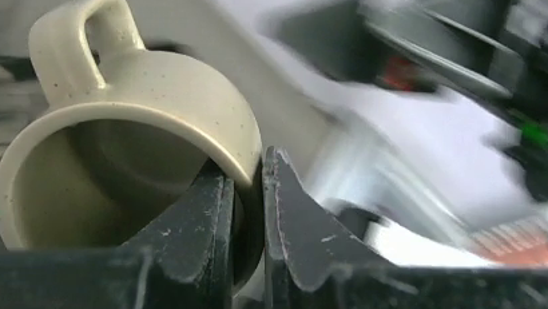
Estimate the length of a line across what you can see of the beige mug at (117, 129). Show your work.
True size ≈ 5.3 cm
Edges: (40, 116), (259, 155)
Apparent size = √((259 - 40)² + (155 - 116)²) = 222 px
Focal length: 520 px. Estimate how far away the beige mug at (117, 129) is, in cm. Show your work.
Depth = focal length × true size / apparent size = 520 × 5.3 / 222 = 12.4 cm
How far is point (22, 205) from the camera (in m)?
0.130
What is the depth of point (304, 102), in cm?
84.4
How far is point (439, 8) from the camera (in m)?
0.273
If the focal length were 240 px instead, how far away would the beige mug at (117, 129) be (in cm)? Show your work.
Depth = focal length × true size / apparent size = 240 × 5.3 / 222 = 5.7 cm
